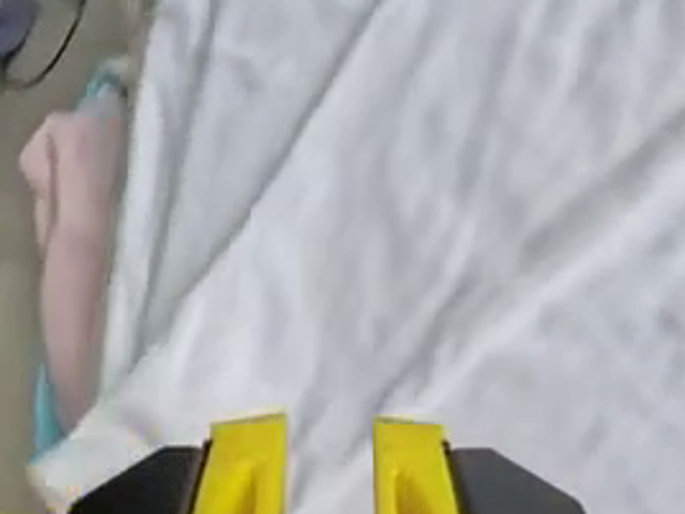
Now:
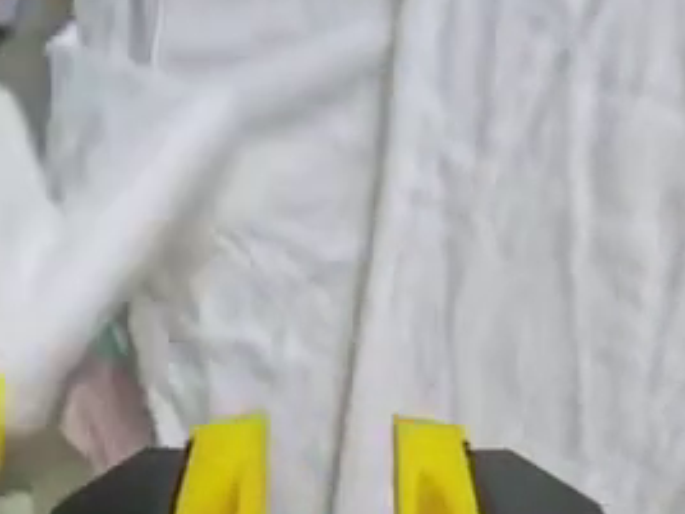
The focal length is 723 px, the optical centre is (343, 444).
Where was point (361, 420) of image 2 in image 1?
[313, 133]
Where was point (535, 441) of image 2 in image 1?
[442, 170]
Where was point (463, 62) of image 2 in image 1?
out of view
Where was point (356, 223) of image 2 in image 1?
out of view
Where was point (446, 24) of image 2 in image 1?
out of view
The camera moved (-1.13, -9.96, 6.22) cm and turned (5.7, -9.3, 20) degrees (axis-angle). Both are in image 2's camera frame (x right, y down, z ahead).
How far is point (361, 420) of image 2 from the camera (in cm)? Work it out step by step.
Match in image 1: (313, 133)
Lens distortion: too large to triangulate
Depth ≈ 27.4 cm
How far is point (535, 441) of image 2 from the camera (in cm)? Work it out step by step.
Match in image 1: (442, 170)
Lens distortion: too large to triangulate
Depth ≈ 22.8 cm
